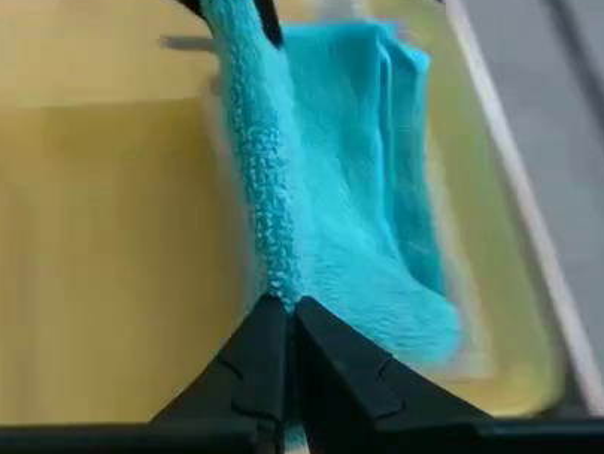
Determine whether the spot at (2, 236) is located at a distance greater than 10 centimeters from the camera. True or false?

true

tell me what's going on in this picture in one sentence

a turquoise towel is partly lifted up in front of a dark gripper, with a blurry yellowish surface and a grey area behind it.

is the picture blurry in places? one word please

yes

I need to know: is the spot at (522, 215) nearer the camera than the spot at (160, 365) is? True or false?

false

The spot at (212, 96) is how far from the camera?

26.5 centimeters

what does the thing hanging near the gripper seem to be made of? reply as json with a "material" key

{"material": "terry cloth"}

